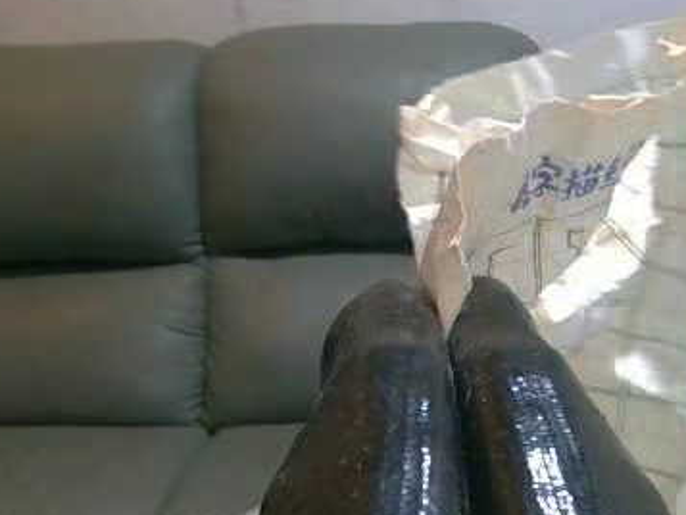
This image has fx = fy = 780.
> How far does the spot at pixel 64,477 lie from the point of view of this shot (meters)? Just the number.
0.975
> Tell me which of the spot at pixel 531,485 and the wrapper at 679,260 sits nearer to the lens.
spot at pixel 531,485
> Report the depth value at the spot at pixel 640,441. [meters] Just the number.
0.150
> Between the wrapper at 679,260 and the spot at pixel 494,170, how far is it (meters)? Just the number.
0.051
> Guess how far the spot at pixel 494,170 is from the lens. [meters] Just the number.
0.119
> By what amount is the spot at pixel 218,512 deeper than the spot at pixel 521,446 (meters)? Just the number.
0.838
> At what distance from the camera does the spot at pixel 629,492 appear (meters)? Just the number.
0.061
